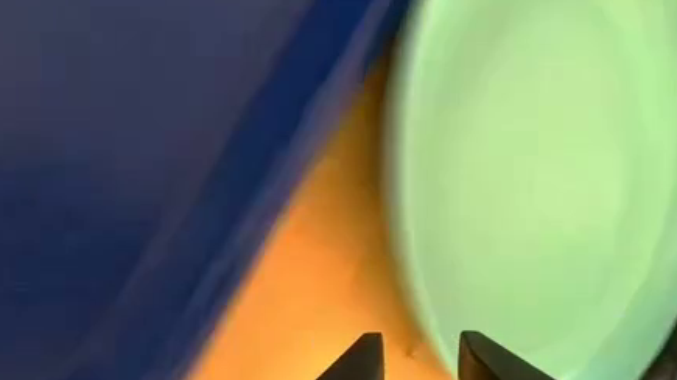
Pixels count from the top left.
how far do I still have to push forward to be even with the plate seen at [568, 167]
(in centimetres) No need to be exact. 18
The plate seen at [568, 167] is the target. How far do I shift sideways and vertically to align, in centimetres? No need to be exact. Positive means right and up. (+10, +1)
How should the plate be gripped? Gently, by its rim.
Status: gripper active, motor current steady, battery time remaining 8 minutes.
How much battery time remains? 8 minutes
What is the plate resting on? The plate is on an orange surface.
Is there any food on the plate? No, the plate is empty.
